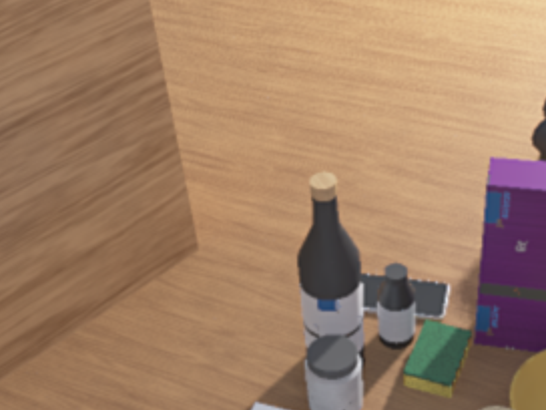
Check whether the distance from the camera to the bottle at x=330, y=272 exceeds 2 metres. (yes/no) Answer: No.
What's the spatial distance between the bottle at x=330, y=272 and the spot at pixel x=31, y=356, in m? Answer: 0.5 metres.
Estimate the distance from the camera to the spot at pixel x=245, y=5. Use m. Answer: 2.0 metres.
dist the spot at pixel x=19, y=314 to the spot at pixel x=195, y=167, in m? Answer: 0.5 metres.
Along the viewing direction, how far away is the spot at pixel x=83, y=262, in m? Answer: 1.2 metres.
Less than 0.52 metres between the lens and the spot at pixel x=31, y=356? (yes/no) Answer: No.
